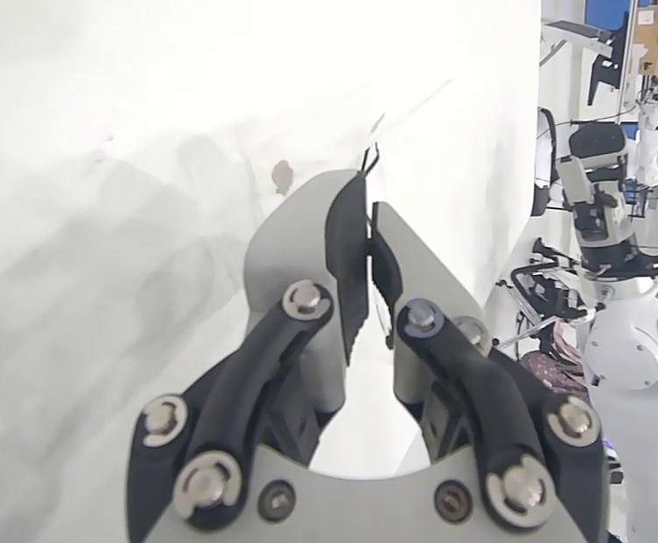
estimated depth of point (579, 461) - 68 mm.
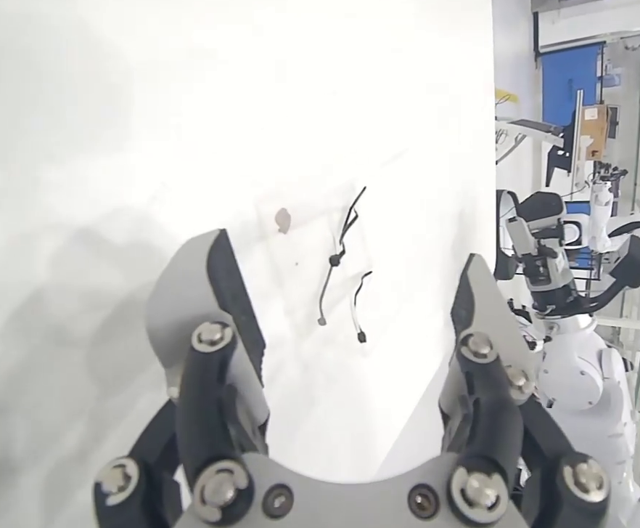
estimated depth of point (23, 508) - 99 mm.
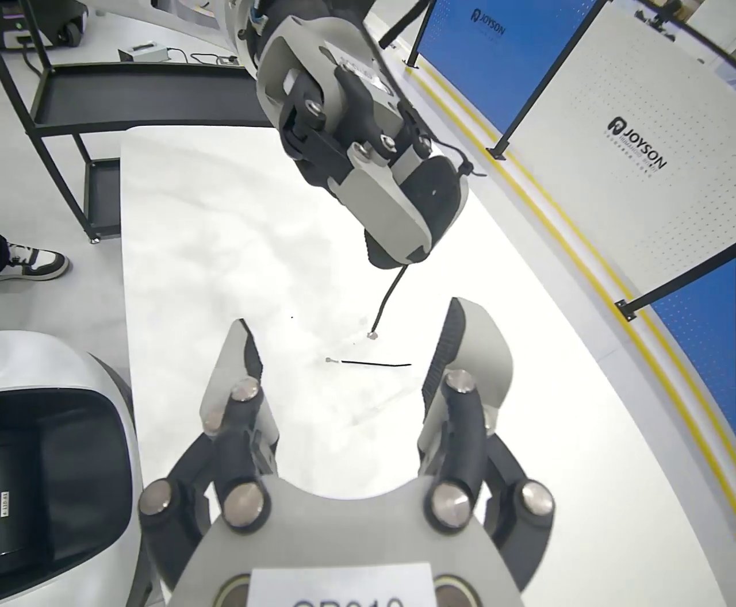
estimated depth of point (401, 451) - 279 mm.
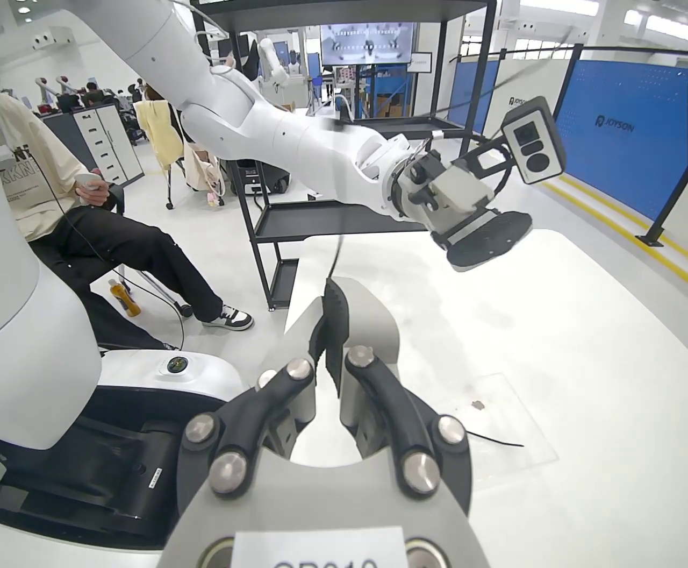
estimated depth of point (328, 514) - 52 mm.
